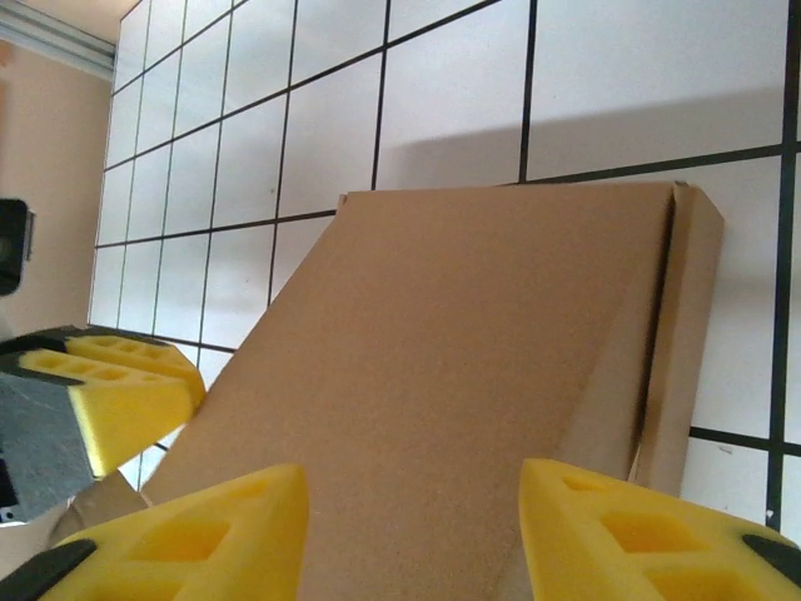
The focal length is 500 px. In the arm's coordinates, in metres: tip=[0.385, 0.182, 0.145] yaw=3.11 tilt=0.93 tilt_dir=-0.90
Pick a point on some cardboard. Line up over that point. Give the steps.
Cardboard: pixel (459, 334)
Going straight down, the gripper lands at: (498, 469)
Gap right in the image ≈ -0.022 m
Gap up in the image ≈ 0.036 m
Image right, in the arm's axes = (cos(yaw), sin(yaw)) = (cos(3.11), sin(3.11)) = (-1.000, 0.032)
Image up, in the arm's axes = (-sin(yaw), cos(yaw)) = (-0.032, -1.000)
Move = gap right × image right + gap up × image up = -0.022 × (-1.000, 0.032) + 0.036 × (-0.032, -1.000) = (0.021, -0.037) m
Goal = tip + move = (0.385, 0.182) + (0.021, -0.037) = (0.406, 0.145) m
Distance to move = √(0.021² + (-0.037)²) = 0.043 m
Lined up before moving (within 0.02 m)? 0.043 ≥ 0.02, so no
